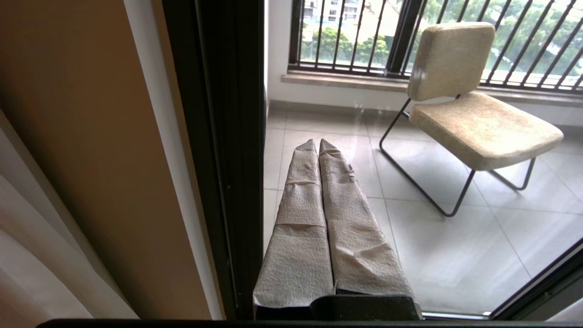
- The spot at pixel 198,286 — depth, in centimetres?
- 66.9 cm
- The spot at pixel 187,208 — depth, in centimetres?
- 53.6 cm
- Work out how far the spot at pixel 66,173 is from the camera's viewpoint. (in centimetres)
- 45.3 cm
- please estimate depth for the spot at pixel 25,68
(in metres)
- 0.344 m
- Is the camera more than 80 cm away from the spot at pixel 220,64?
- No
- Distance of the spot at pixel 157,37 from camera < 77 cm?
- Yes
